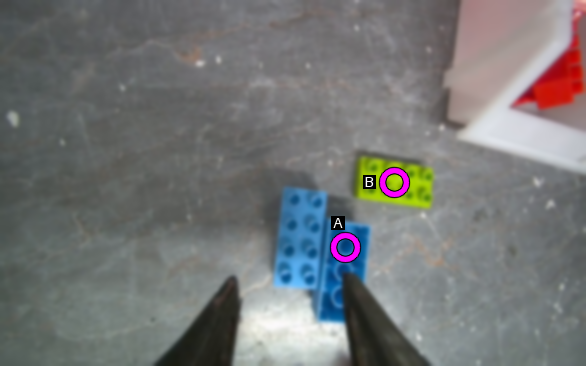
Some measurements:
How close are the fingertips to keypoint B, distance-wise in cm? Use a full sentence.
The gap from the gripper tips to keypoint B is around 11.9 cm.
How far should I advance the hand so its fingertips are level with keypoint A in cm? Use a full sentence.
Ignoring sideways offset, keypoint A is ahead of the fingertips along the gripper's axis by 5.0 cm.
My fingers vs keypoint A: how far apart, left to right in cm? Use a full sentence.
The left-right offset of keypoint A with respect to the end effector is 4.0 cm right.
